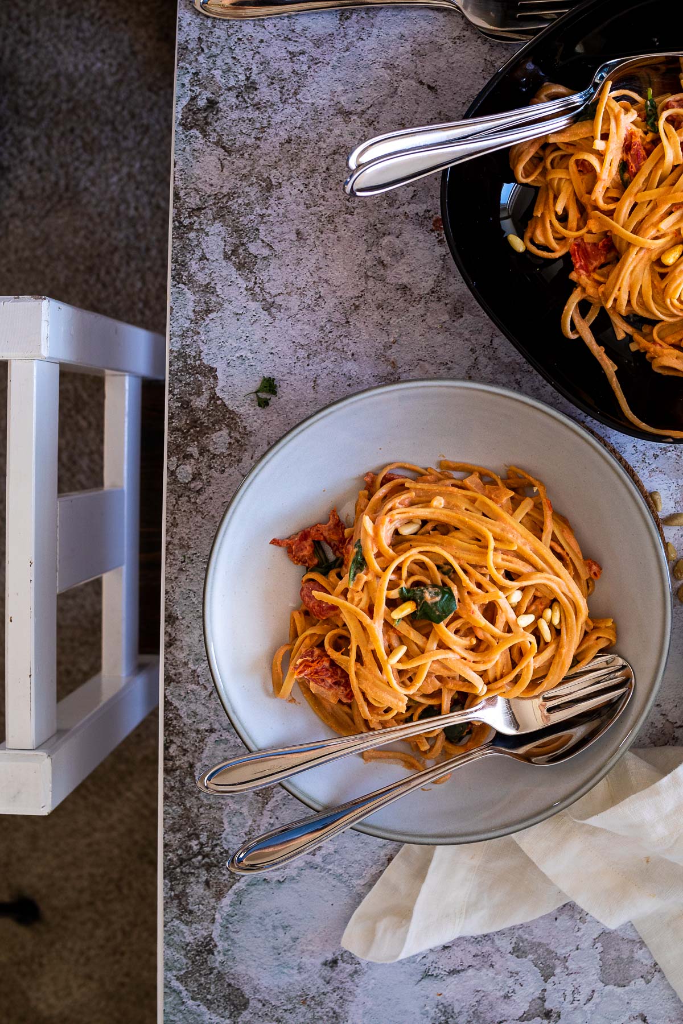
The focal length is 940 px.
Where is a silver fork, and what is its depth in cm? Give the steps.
Pixel: (489, 713)
Edges: (197, 783), (630, 679)
Size in pixels = sqrt((630 - 197)^2 + (783 - 679)^2) = 445 px
True size ≈ 20.4 cm
Distance = focal length * true size / size in pixels = 940 * 20.4 / 445 = 43.1 cm
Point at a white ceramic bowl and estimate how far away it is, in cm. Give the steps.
Pixel: (335, 479)
Edges: (208, 594), (667, 578)
Size in pixels = sqrt((667 - 208)^2 + (594 - 578)^2) = 459 px
True size ≈ 21.2 cm
Distance = focal length * true size / size in pixels = 940 * 21.2 / 459 = 43.4 cm
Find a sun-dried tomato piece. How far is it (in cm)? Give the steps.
Pixel: (308, 540)
Edges: (287, 552), (345, 529)
Size in pixels = sqrt((345 - 287)^2 + (552 - 529)^2) = 62 px
True size ≈ 3.0 cm
Distance = focal length * true size / size in pixels = 940 * 3.0 / 62 = 45.5 cm
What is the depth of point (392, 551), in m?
0.43
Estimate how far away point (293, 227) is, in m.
0.47
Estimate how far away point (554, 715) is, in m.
0.43
